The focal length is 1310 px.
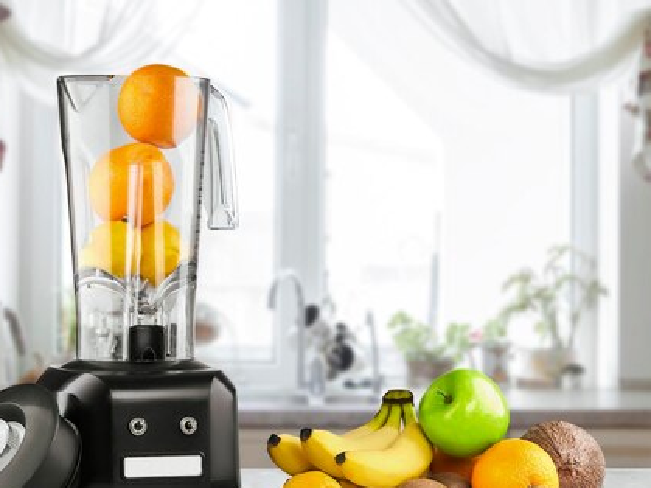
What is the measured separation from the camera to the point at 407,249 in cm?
402

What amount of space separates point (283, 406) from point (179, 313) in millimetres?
1938

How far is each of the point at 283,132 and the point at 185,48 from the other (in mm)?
397

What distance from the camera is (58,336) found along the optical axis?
392 cm

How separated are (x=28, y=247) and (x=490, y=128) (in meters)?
1.46

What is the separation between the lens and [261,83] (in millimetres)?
3988

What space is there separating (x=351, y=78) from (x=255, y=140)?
350 millimetres

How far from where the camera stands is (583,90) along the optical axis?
12.3 ft

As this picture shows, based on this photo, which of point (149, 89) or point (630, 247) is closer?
point (149, 89)

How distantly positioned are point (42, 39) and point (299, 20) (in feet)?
2.53

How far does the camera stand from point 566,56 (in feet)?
12.4

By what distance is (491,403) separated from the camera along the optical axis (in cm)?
138

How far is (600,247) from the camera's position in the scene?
13.2 ft

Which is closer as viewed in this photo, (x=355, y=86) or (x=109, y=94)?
(x=109, y=94)

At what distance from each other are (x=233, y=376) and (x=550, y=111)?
128 cm

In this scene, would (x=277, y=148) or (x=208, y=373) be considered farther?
(x=277, y=148)

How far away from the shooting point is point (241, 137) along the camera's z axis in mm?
3982

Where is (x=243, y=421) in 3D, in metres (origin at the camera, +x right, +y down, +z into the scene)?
(-0.20, 0.44, 3.20)

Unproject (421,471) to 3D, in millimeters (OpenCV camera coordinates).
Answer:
(102, 240, 1375)

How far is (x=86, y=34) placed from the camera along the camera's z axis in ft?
12.8

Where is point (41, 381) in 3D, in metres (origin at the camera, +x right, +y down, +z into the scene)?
(-0.30, 0.14, 1.36)
